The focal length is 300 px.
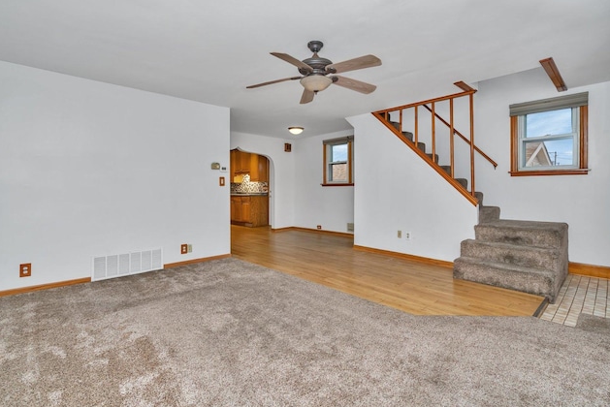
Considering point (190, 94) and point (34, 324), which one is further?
point (190, 94)

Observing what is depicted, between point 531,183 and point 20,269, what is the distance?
21.3 feet

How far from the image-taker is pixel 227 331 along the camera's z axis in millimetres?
2322

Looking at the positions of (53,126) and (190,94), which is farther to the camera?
(190,94)

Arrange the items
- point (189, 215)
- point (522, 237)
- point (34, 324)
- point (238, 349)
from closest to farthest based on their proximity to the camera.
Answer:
point (238, 349) < point (34, 324) < point (522, 237) < point (189, 215)

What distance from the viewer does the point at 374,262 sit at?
4646 millimetres

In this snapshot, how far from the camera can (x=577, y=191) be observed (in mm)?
3977

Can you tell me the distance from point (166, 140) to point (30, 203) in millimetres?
1689

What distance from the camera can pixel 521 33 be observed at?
2577mm

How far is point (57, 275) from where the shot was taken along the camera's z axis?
11.4 ft

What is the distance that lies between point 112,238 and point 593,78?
6235 millimetres

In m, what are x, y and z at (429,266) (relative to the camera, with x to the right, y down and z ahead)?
(1.81, 0.93, 4.38)

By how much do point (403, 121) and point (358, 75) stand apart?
259 centimetres

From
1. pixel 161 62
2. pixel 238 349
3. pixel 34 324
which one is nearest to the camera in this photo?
pixel 238 349

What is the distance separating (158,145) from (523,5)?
4.19 meters

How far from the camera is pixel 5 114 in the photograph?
314 cm

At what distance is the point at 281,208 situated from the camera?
8006 millimetres

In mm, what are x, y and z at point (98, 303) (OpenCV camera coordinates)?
(-2013, 979, 2927)

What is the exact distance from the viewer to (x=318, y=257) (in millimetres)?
4976

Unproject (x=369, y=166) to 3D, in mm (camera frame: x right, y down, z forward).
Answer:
(1147, -667, 5400)

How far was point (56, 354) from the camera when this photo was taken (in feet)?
6.56

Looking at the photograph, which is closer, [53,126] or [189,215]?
[53,126]

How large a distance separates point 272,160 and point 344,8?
570cm
